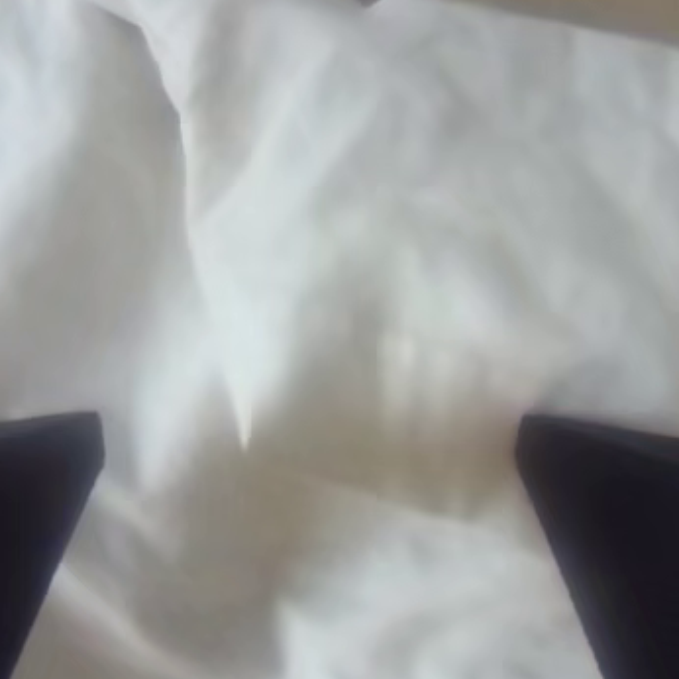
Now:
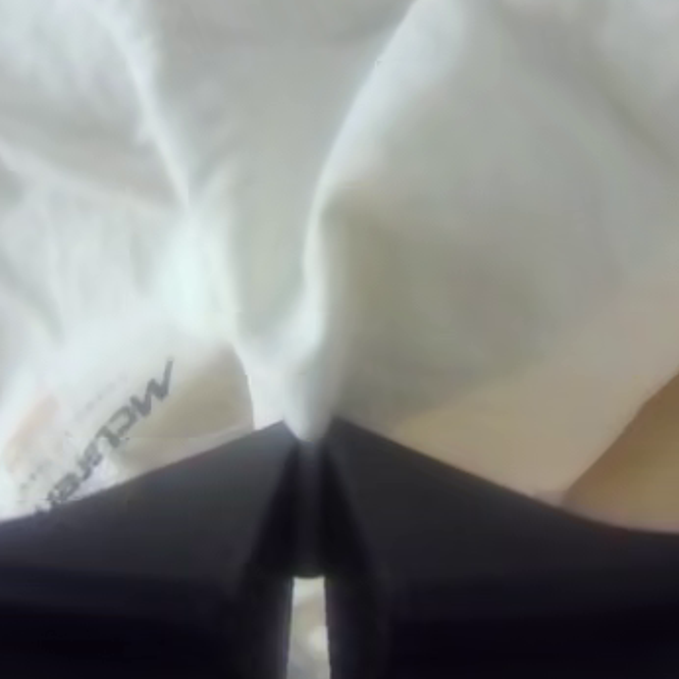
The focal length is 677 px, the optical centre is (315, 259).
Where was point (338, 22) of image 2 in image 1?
hidden
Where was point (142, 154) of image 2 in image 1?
out of view
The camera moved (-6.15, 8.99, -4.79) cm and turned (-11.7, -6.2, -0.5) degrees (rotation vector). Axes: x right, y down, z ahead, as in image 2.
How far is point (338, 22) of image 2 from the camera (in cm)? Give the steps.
Match in image 1: hidden, so can't triangulate
Depth ≈ 20.4 cm
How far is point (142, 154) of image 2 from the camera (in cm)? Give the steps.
Match in image 1: out of view, so can't triangulate
Depth ≈ 22.7 cm
